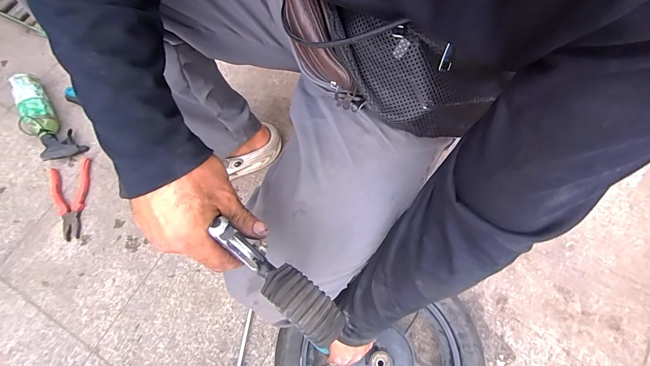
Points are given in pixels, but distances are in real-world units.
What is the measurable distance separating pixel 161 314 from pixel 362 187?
20.92 inches

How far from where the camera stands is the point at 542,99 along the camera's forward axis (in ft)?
0.642

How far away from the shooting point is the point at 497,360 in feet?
1.972

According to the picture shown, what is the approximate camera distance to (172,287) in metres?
0.676

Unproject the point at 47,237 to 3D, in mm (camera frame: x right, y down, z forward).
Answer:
(-609, 119, 724)

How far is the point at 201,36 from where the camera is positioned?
16.84 inches

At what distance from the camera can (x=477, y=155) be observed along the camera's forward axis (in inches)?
9.68

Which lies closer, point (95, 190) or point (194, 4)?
point (194, 4)

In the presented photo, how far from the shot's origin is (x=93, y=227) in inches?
28.72

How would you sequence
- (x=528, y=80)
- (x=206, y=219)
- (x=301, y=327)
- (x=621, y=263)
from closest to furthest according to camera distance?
(x=528, y=80) → (x=301, y=327) → (x=206, y=219) → (x=621, y=263)

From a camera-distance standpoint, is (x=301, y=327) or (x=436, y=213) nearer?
(x=301, y=327)

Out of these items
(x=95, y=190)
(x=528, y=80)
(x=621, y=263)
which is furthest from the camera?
(x=95, y=190)

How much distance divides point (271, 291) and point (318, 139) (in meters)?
0.204

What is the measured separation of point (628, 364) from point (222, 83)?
2.894ft

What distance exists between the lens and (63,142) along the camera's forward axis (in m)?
0.777

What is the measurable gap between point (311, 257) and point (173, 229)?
16.7 centimetres

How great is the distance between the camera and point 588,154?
0.192m

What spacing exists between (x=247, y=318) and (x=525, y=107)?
60.8 cm

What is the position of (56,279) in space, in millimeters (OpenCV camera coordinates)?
(-558, 201, 688)

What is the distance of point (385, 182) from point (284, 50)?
244mm

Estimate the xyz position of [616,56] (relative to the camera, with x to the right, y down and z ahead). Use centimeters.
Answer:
(14.0, -6.1, 15.4)

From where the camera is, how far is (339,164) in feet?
1.252
